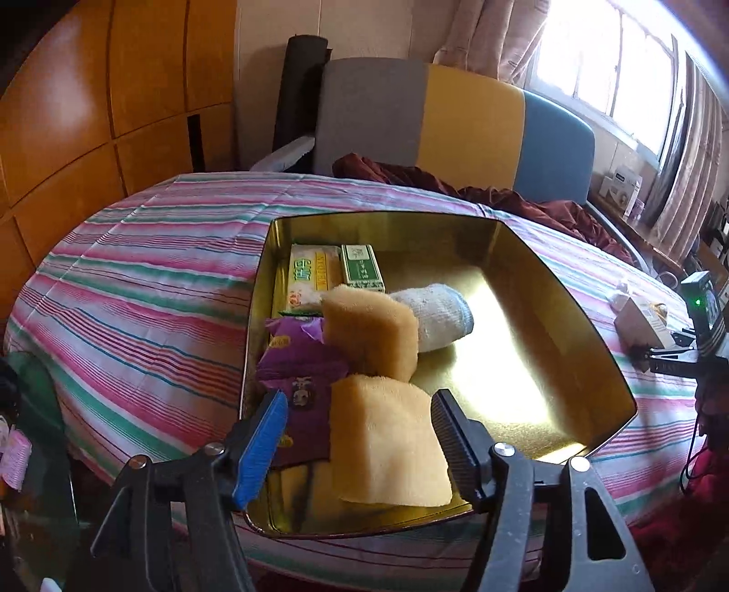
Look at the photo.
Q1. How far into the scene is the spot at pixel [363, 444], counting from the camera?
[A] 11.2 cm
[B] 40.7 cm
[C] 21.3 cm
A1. A

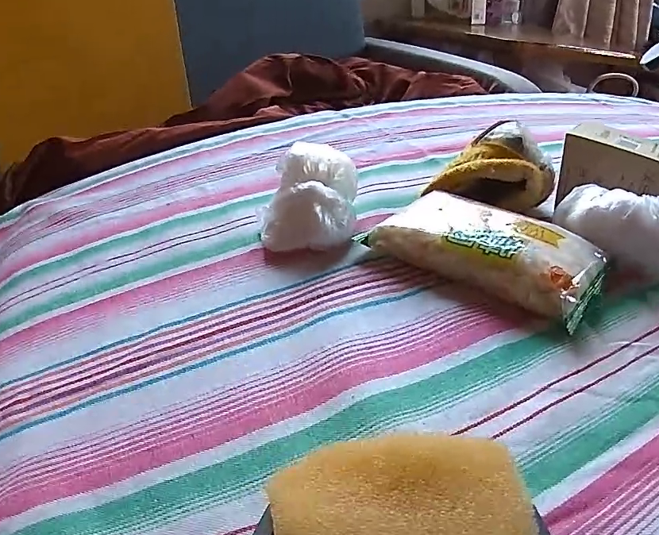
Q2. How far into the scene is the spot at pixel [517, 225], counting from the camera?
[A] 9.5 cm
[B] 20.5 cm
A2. B

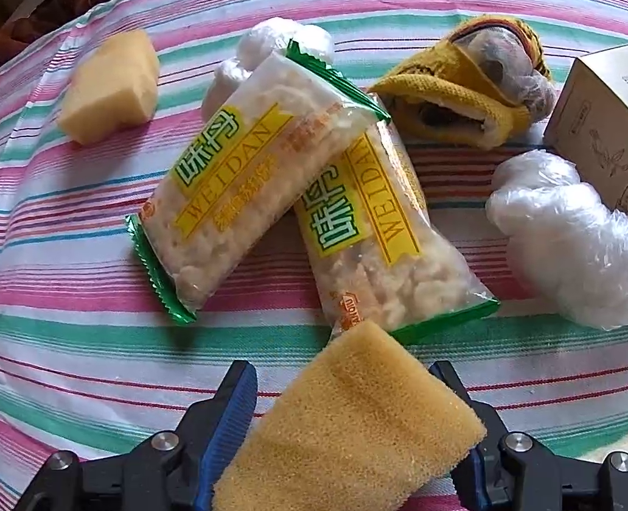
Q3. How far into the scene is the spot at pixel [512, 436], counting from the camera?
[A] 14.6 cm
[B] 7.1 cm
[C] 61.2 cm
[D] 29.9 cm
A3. B

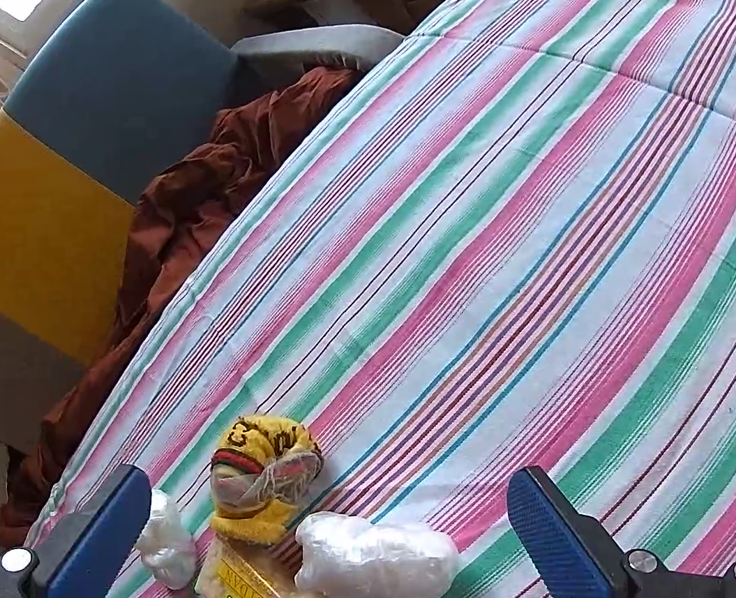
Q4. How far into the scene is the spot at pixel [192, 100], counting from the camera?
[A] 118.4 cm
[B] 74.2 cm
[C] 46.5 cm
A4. B

